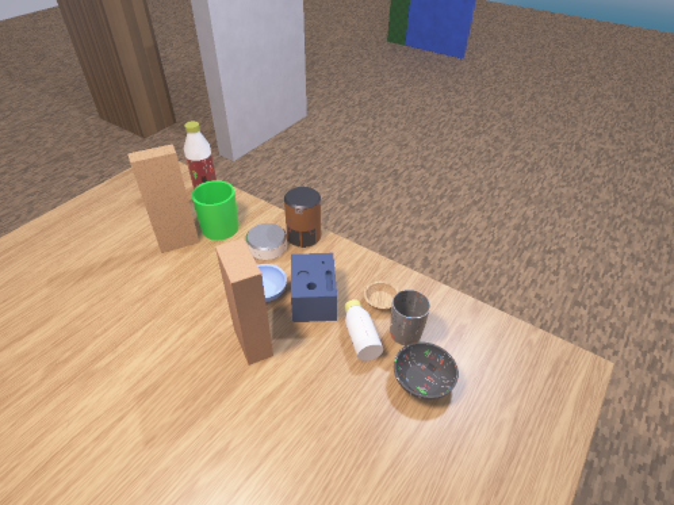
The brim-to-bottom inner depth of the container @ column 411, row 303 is 3 in.
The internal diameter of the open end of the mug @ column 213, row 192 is 3 in.
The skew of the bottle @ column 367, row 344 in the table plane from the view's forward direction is 16°.
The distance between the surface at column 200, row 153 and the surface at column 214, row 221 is 7 in.
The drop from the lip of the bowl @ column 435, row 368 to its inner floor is 1 in.
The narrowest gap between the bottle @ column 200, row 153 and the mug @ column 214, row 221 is 2 in.
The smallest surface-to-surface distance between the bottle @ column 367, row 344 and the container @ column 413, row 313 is 1 in.
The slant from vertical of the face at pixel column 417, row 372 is 90°.
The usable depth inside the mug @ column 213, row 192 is 4 in.
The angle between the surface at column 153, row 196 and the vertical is 0°.
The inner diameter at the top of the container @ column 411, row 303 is 2 in.
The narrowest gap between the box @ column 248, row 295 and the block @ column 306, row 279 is 2 in.
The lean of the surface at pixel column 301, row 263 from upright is 90°.
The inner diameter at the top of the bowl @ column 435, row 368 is 4 in.
